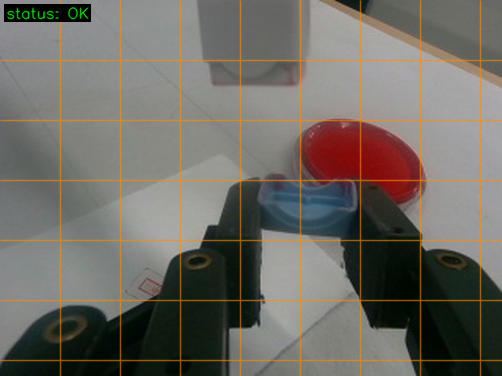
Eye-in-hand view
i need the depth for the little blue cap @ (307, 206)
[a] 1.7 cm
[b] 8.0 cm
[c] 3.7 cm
[b] 8.0 cm
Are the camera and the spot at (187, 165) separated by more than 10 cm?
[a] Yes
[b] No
[a] Yes
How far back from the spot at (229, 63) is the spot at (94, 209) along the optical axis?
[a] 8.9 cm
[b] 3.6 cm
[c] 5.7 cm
[a] 8.9 cm
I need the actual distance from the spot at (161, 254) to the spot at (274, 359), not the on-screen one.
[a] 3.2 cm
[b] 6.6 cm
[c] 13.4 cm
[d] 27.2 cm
[b] 6.6 cm
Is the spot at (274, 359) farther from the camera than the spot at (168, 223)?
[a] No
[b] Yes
[a] No
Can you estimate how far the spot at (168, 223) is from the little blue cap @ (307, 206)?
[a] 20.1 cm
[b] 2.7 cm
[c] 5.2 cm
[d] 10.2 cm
[d] 10.2 cm
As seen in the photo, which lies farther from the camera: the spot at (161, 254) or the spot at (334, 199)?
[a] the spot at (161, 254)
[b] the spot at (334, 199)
[a] the spot at (161, 254)
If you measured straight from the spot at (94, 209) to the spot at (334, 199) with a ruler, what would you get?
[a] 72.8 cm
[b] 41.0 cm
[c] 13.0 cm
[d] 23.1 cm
[c] 13.0 cm
